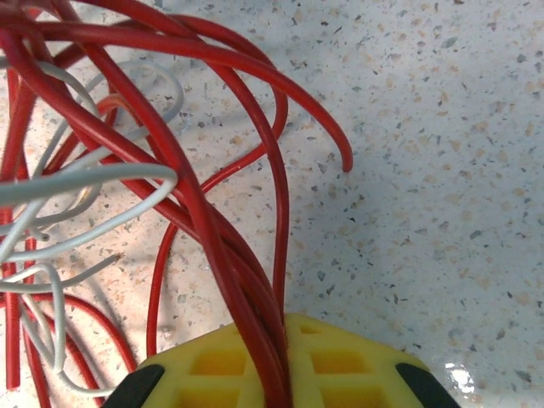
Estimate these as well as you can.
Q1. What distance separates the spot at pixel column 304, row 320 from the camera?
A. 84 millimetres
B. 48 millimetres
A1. A. 84 millimetres

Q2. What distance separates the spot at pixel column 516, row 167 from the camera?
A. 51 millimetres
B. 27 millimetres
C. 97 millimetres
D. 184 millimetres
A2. C. 97 millimetres

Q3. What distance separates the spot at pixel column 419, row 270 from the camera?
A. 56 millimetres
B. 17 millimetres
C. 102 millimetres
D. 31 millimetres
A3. C. 102 millimetres

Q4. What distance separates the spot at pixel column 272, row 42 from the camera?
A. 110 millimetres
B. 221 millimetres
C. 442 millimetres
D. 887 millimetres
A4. A. 110 millimetres

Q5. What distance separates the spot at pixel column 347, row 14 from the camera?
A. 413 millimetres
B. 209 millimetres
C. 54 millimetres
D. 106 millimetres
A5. D. 106 millimetres

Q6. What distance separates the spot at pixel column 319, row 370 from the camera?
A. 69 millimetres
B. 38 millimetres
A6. A. 69 millimetres

